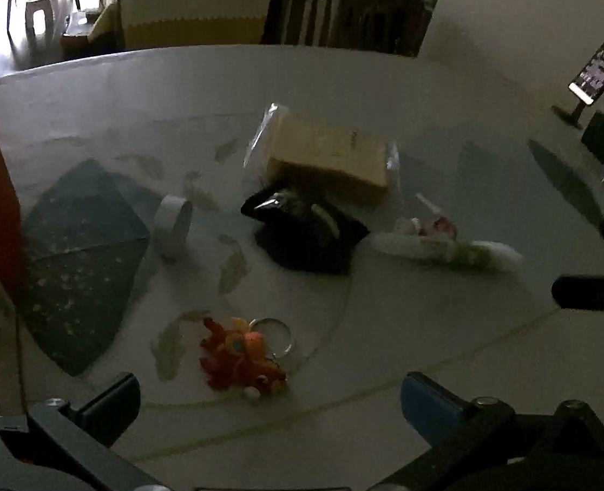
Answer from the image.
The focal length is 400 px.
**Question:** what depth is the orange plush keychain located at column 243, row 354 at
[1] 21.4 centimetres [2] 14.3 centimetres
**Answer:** 1

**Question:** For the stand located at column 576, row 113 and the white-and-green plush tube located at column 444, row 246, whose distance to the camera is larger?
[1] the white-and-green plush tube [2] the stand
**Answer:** 2

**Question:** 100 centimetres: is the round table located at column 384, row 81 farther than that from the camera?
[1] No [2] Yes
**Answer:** 1

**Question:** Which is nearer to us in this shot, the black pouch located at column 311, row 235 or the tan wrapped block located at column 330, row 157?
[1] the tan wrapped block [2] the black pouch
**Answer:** 2

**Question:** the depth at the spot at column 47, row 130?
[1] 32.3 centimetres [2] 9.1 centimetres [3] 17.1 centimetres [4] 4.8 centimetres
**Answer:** 1

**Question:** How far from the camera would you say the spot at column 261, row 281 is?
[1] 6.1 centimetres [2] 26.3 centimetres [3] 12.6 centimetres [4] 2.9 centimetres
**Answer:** 2

